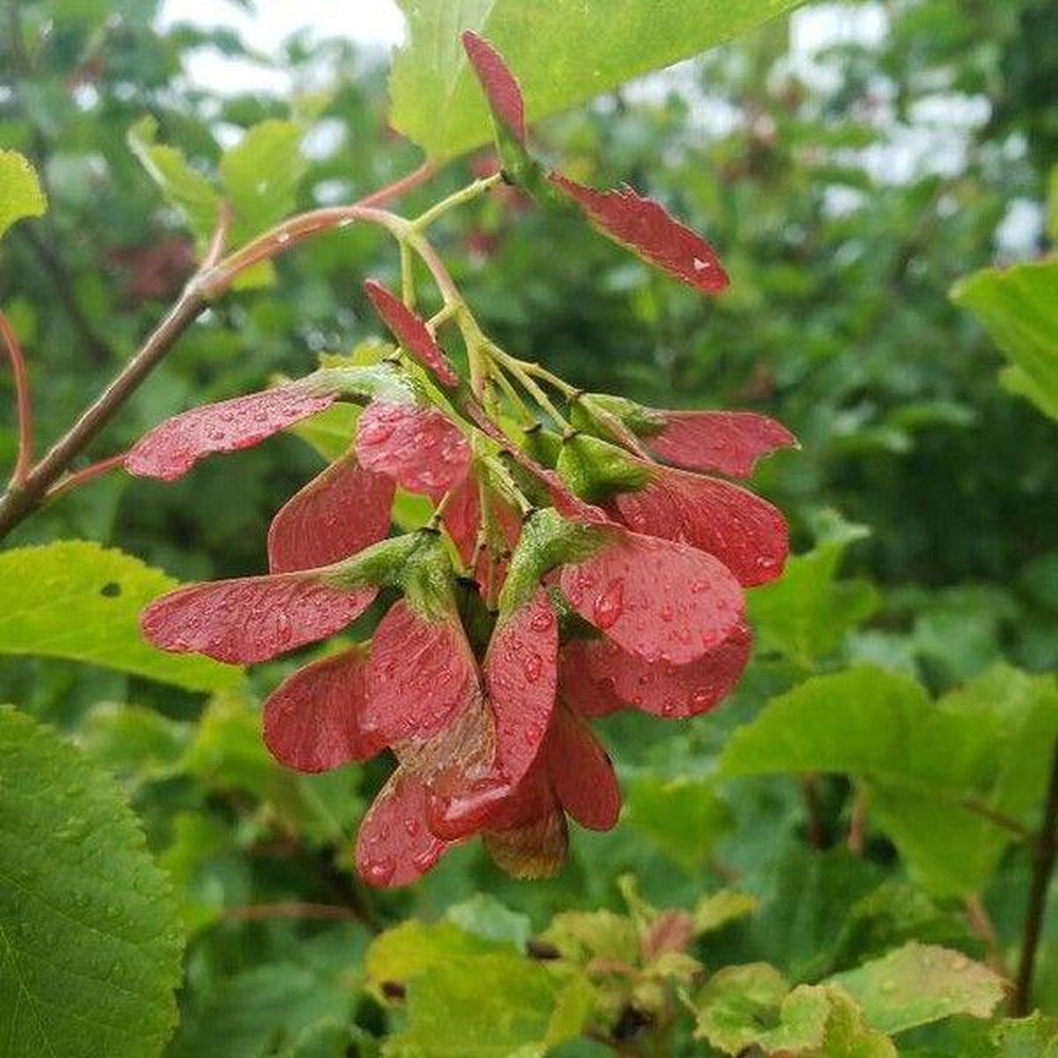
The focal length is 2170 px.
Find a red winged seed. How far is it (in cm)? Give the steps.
Location: (251, 616)
Edges: (141, 626), (371, 602)
Size in the image = sqrt((371 - 141)^2 + (626 - 602)^2) = 231 px
Actual size ≈ 2.0 cm
Distance from the camera = focal length * actual size / size in the image = 2170 * 2.0 / 231 = 18.8 cm
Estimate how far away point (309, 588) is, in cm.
19.1
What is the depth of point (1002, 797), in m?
0.281
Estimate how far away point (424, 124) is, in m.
0.240
